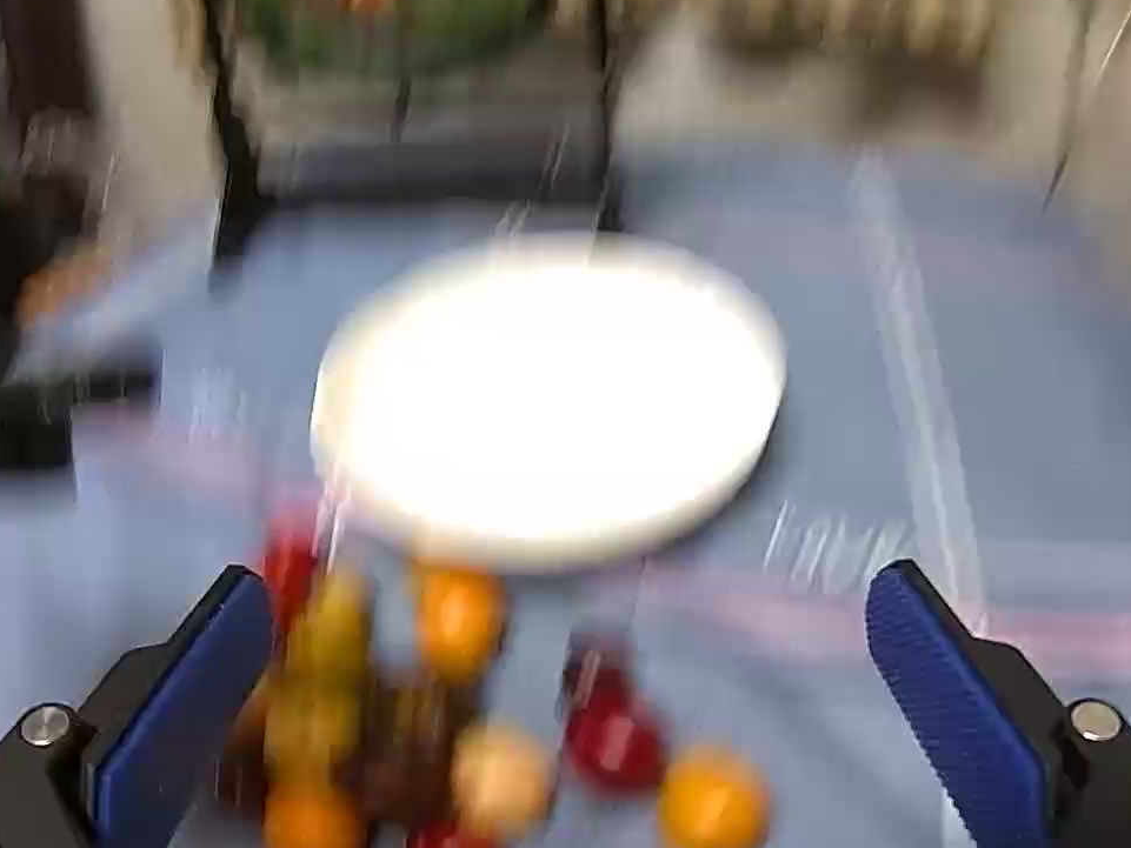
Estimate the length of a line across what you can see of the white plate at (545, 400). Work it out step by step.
True size: about 25.2 cm
Edge pixels: (314, 403), (778, 403)
Size in the image = 778 - 314 = 464 px
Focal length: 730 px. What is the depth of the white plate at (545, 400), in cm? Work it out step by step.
Distance from the camera = focal length * true size / size in the image = 730 * 25.2 / 464 = 39.6 cm
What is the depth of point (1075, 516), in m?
0.303
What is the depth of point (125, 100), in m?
1.384
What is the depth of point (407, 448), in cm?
38.9
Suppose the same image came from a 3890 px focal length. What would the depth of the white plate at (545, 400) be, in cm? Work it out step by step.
Distance from the camera = focal length * true size / size in the image = 3890 * 25.2 / 464 = 211.3 cm
